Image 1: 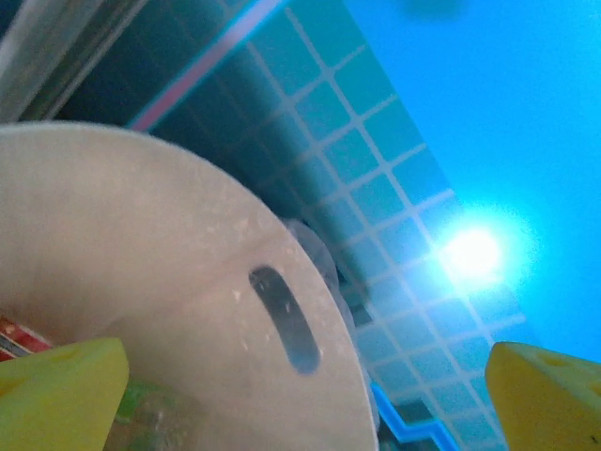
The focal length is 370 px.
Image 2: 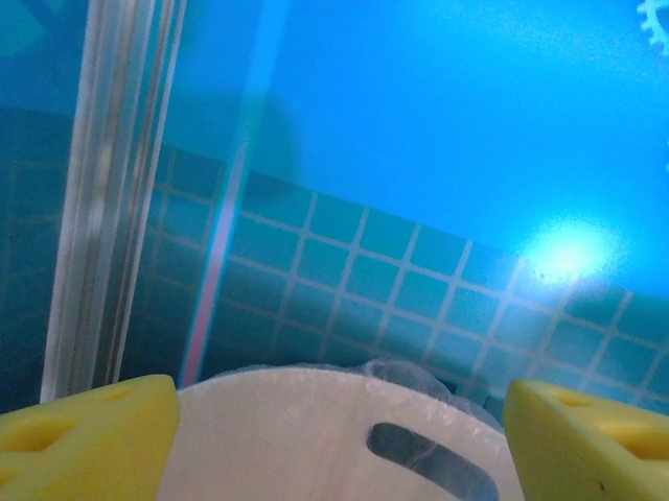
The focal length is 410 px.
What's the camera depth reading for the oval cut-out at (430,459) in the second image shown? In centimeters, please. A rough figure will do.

Looks like 27 centimetres.

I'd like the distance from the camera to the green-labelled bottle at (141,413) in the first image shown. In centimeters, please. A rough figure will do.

Somewhere near 29 centimetres.

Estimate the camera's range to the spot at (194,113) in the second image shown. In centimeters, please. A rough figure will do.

Close to 29 centimetres.

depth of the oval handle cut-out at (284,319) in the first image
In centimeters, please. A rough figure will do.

Somewhere near 28 centimetres.

